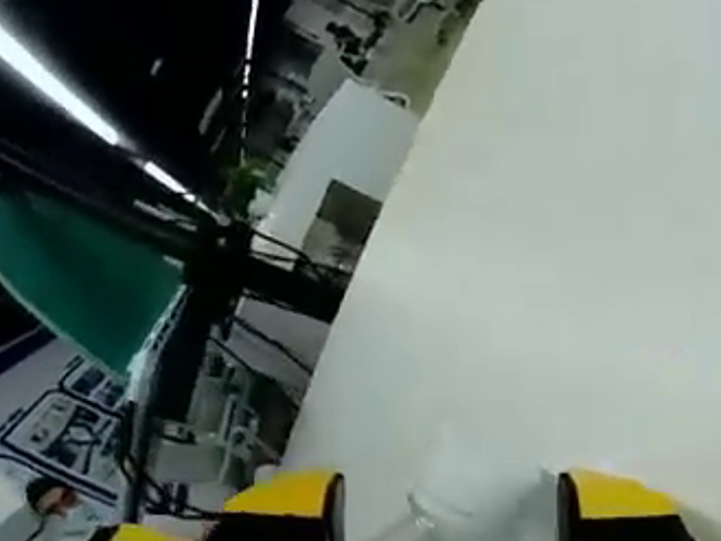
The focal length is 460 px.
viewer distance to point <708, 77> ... 11.7cm
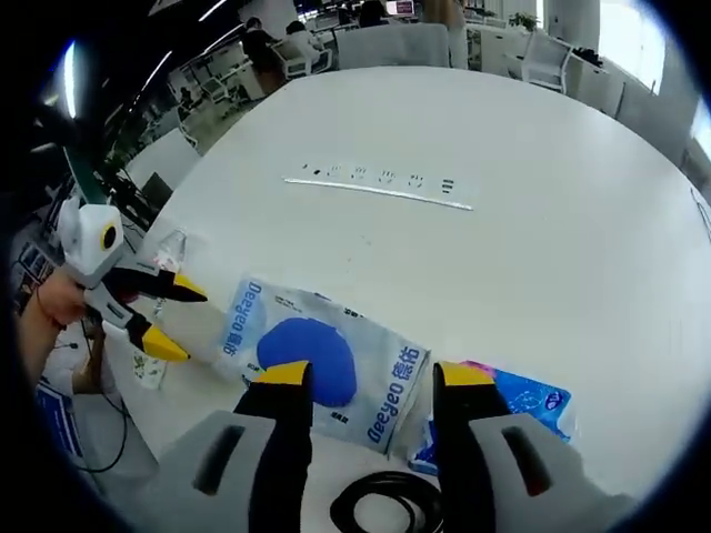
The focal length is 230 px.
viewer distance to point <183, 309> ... 27.7cm
